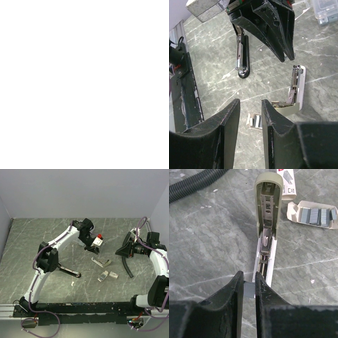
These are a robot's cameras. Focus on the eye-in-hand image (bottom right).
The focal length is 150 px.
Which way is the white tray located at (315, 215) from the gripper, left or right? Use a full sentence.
With respect to the fingers, the white tray located at (315, 215) is located on the right.
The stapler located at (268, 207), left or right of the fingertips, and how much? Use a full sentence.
I need to move sideways to line up with the stapler located at (268, 207), and the move is 1.8cm right.
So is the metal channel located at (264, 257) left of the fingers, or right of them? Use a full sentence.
With respect to the fingers, the metal channel located at (264, 257) is located on the right.
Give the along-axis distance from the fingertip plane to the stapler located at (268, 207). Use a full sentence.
Depth-wise, along the approach, the stapler located at (268, 207) lies in front of the fingers by 7.0cm.
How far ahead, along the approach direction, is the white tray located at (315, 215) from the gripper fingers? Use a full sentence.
In the gripper's forward direction, the gap from the tips to the white tray located at (315, 215) measures 11.9cm.
